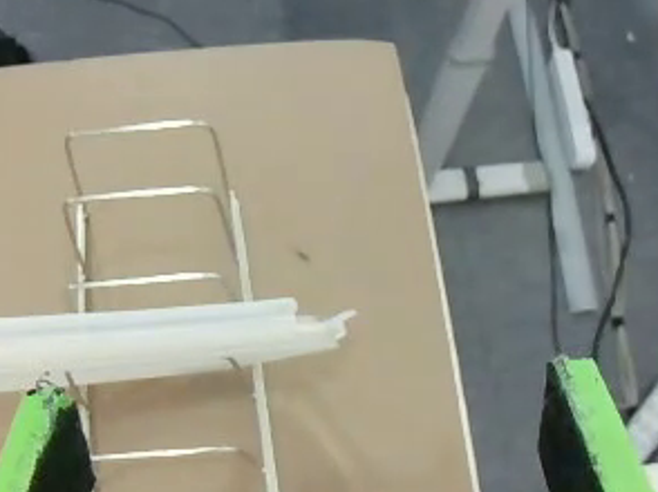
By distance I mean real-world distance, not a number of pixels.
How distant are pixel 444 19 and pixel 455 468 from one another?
1.347 meters

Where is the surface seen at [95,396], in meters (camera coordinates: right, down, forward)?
(-0.121, 0.079, 0.406)

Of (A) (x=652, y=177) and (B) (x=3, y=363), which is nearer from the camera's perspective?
(B) (x=3, y=363)

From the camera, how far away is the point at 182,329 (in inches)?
10.42

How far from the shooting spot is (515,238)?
1.437 metres

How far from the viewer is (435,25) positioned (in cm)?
160.0

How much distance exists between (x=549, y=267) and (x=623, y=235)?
6.55 inches

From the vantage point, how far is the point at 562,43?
159.2 cm

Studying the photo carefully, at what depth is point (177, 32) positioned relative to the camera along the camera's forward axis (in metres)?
1.538

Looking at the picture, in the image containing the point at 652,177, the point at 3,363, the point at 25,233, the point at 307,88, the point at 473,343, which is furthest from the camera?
the point at 652,177

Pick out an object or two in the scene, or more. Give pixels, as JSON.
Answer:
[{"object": "clear lids", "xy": [90, 345]}]

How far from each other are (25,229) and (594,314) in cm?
115.2

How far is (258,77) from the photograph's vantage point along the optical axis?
485mm

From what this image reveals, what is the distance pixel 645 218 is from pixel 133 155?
1235 mm

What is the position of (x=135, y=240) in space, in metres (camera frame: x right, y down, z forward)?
(-0.107, -0.003, 0.441)

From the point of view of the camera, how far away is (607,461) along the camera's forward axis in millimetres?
107

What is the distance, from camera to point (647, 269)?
143.0 cm

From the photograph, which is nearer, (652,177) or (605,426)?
(605,426)
